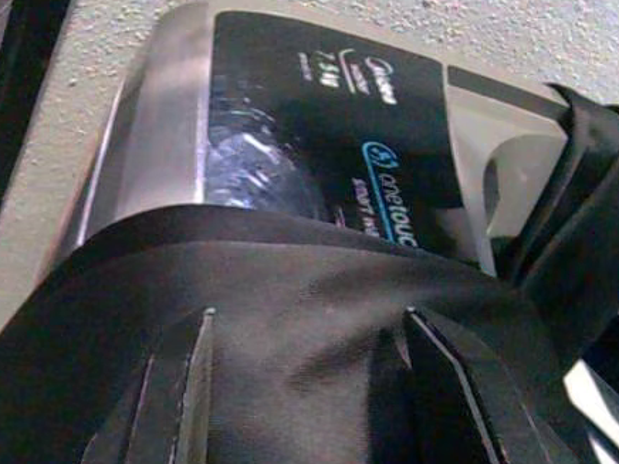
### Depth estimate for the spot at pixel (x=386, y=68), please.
Approx. 9 inches.

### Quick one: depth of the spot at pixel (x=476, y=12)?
Approx. 16 inches.

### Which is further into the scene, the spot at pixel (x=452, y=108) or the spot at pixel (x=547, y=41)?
The spot at pixel (x=547, y=41).

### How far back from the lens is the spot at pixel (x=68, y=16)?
Approx. 14 inches.

